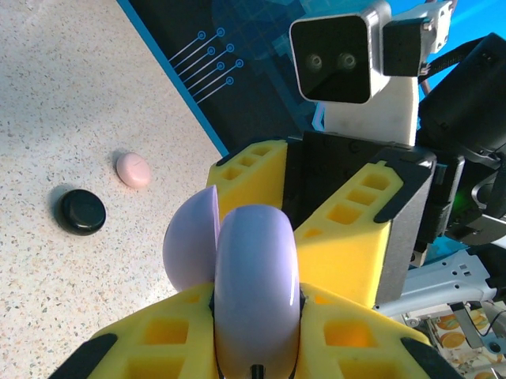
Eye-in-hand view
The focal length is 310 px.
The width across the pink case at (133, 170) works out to 2.0 in.
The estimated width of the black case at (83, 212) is 1.6 in.
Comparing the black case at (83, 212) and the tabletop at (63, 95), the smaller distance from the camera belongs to the black case.
